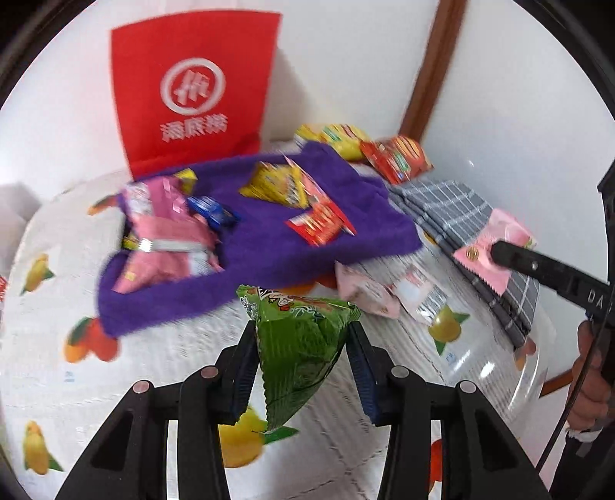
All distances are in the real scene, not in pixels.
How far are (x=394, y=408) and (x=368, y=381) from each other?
1.6 cm

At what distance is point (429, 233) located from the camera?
332mm

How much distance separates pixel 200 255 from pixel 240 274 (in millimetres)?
44

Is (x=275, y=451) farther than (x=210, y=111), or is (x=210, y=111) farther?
(x=210, y=111)

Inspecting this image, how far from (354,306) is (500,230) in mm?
146

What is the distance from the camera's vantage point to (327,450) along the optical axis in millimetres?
131

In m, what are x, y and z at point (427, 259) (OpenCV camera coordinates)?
(0.168, 0.011, 0.300)

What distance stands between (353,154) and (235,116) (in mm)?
253

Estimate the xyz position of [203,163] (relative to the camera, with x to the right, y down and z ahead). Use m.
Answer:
(-0.152, -0.131, 0.308)

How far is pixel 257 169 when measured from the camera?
0.878 ft

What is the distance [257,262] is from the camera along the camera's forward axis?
0.668 feet

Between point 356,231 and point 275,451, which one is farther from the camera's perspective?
point 356,231

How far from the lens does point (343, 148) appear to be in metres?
0.43

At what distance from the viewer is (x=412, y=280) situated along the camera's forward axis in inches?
10.08

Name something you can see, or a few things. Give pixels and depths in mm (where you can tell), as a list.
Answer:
- green snack bag [298,346]: 90 mm
- fruit-print bed sheet [58,365]

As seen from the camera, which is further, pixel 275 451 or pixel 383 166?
pixel 383 166

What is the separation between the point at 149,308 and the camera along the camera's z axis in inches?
6.42

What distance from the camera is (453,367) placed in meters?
0.19
